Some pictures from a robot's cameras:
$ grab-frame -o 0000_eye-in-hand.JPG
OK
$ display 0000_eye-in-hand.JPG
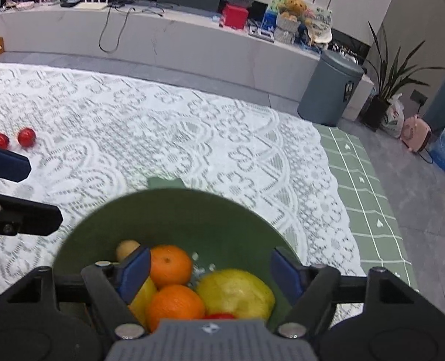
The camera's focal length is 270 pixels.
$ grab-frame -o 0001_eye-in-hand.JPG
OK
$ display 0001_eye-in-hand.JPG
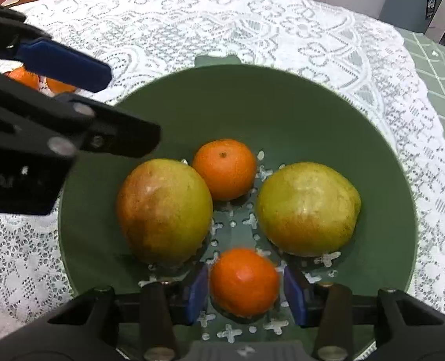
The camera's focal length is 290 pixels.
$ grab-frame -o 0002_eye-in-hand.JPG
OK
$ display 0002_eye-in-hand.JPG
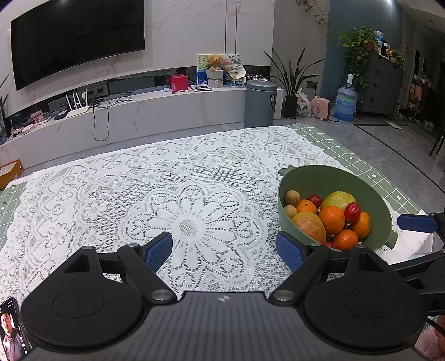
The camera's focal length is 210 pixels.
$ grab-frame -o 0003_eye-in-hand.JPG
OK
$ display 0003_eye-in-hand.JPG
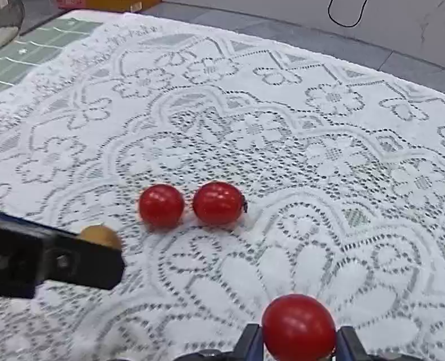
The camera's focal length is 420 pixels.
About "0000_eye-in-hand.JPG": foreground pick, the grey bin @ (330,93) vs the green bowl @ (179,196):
The green bowl.
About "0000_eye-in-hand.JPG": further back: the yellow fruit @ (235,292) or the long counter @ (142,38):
The long counter.
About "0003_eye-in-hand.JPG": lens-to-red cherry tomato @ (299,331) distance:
14 centimetres.
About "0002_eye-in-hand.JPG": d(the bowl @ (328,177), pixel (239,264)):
23 centimetres.
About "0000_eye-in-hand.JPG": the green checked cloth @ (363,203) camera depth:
43 centimetres.
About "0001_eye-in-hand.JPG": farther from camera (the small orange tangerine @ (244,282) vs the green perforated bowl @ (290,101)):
The green perforated bowl.
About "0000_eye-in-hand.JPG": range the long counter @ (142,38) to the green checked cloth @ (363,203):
145 centimetres.
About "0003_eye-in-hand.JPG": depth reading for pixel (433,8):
123 centimetres.
